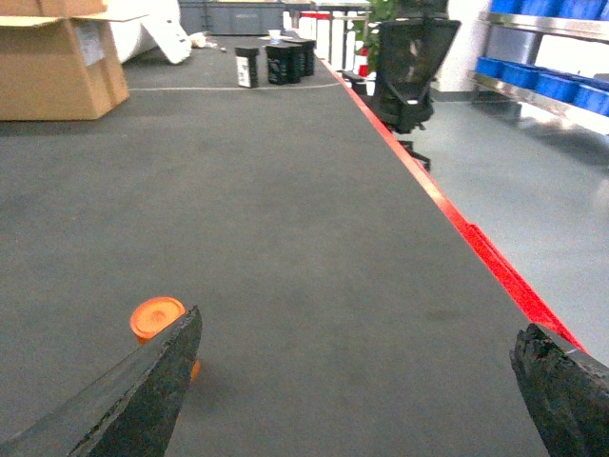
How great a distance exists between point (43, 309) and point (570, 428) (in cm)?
52.3

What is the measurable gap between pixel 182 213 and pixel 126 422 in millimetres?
603

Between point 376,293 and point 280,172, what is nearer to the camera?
point 376,293

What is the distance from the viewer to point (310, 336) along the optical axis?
16.51 inches

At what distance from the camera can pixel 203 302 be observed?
0.461 m

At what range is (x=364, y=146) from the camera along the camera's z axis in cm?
91.9

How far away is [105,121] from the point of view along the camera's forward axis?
3.413 ft

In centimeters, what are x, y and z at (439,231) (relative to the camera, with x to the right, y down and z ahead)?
(20.1, -0.8, 60.3)

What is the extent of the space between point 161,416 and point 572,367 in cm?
8.7

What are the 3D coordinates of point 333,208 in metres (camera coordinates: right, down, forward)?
(0.038, -0.049, 0.663)

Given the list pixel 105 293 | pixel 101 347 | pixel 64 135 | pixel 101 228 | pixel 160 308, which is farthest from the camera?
pixel 64 135

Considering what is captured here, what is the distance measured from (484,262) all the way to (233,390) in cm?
38.0

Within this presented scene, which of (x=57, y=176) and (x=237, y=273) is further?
(x=57, y=176)

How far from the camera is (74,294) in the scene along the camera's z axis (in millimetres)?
470

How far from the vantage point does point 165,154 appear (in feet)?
2.801

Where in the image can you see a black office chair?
(411, 71)

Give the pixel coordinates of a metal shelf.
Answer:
(533, 27)

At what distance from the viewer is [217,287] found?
485mm

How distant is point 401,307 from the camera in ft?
1.511
